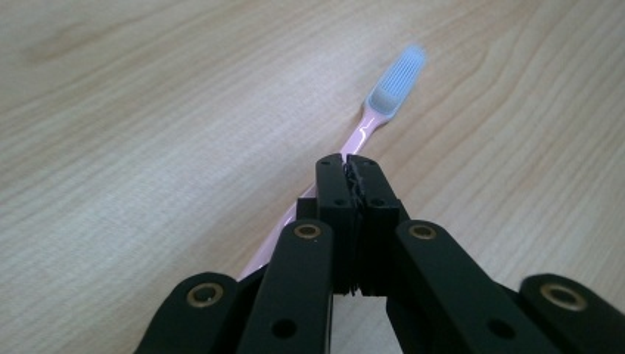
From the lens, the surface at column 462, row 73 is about 13.7 centimeters away.
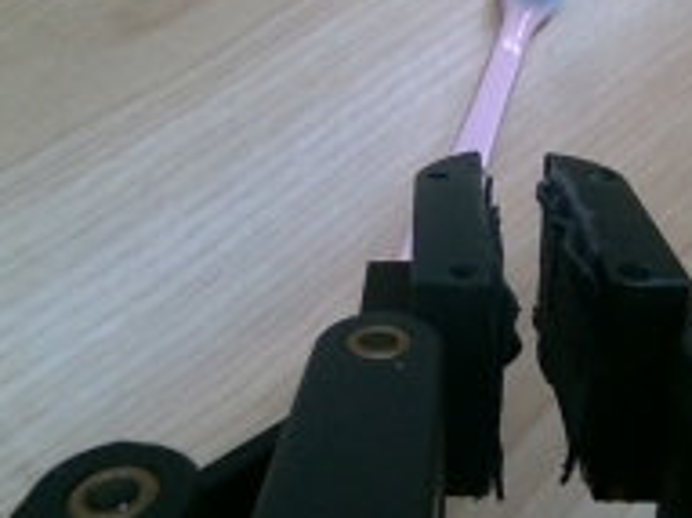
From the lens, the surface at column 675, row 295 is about 7.4 centimeters away.
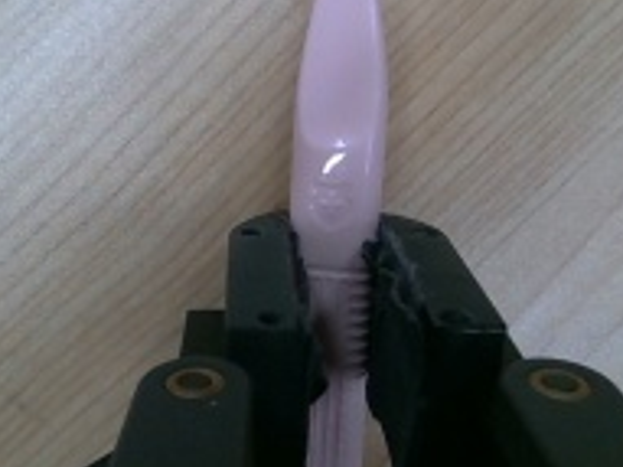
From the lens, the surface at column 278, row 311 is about 7.8 centimeters away.
